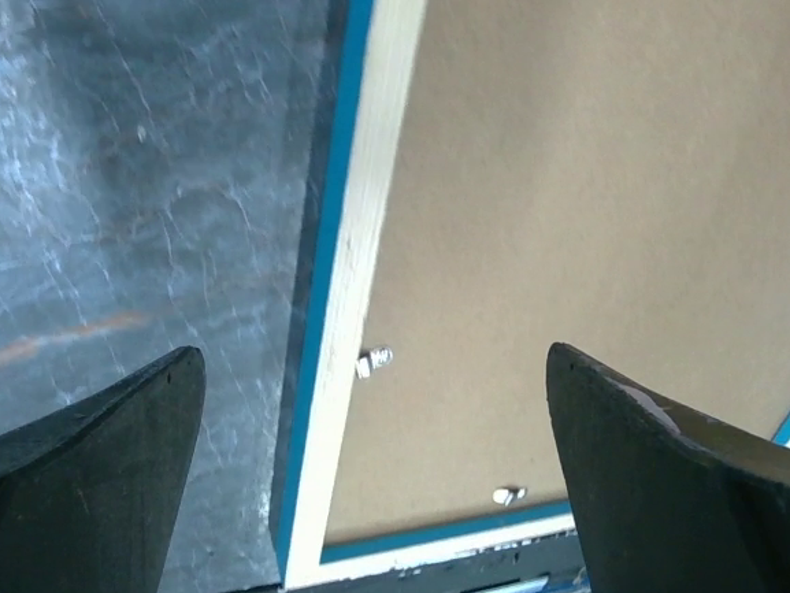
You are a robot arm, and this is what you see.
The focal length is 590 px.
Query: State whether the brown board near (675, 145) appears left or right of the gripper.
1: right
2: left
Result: 1
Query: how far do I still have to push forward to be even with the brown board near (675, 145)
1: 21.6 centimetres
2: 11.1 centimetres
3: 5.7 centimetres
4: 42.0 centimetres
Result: 2
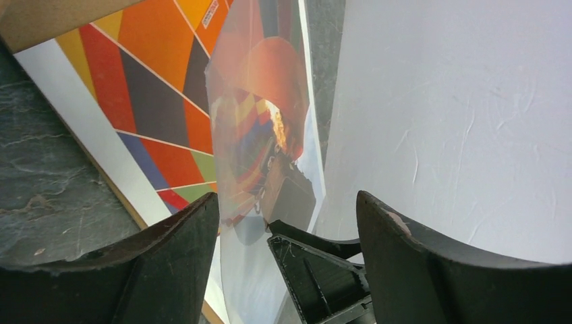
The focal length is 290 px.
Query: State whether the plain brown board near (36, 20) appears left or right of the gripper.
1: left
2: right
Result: 1
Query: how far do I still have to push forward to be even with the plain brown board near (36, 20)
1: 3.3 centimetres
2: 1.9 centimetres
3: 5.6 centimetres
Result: 1
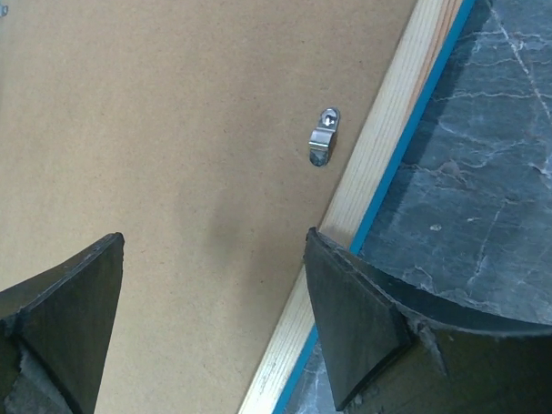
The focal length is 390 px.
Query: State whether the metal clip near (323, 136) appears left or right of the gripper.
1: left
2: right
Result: 2
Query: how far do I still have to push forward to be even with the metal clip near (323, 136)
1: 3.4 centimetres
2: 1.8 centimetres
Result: 1
